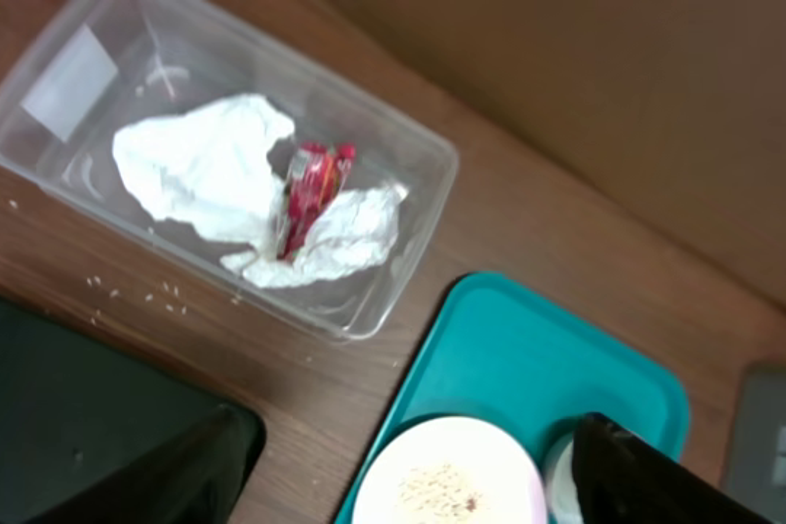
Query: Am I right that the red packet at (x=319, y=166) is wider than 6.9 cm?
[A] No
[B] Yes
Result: [A]
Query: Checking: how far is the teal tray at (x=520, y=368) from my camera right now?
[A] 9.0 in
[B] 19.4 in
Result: [B]
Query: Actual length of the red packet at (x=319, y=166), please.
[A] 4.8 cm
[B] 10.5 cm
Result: [B]
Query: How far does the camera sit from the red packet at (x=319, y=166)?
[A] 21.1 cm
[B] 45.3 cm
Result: [B]
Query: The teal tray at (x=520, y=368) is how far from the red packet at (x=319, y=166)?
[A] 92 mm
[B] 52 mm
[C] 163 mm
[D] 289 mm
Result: [D]
